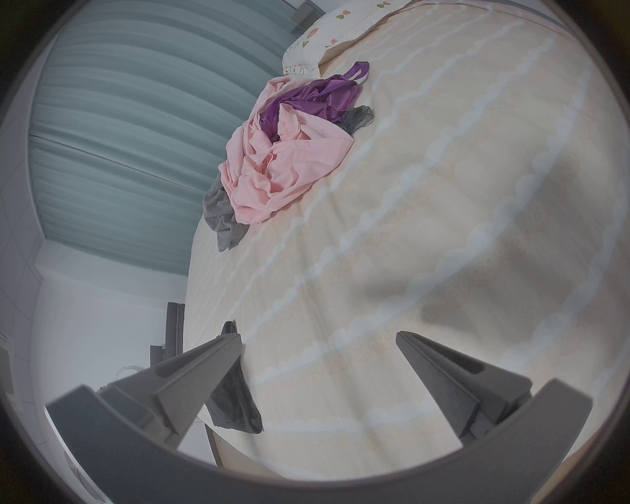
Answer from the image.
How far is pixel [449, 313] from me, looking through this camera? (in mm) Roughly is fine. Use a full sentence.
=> The distance from the camera to pixel [449, 313] is 90 mm.
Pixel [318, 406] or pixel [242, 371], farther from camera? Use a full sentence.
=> Looking at pixel [318, 406] and pixel [242, 371], the one further back is pixel [242, 371].
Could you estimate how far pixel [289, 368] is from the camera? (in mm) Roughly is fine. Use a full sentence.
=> The distance from the camera to pixel [289, 368] is 180 mm.
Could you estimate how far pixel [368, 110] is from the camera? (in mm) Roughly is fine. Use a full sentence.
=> Relative to the camera, pixel [368, 110] sits at a depth of 168 mm.
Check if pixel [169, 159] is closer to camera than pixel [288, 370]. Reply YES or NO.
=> NO
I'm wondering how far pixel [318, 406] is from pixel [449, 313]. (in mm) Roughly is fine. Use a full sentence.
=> The Euclidean distance from pixel [449, 313] to pixel [318, 406] measures 154 mm.
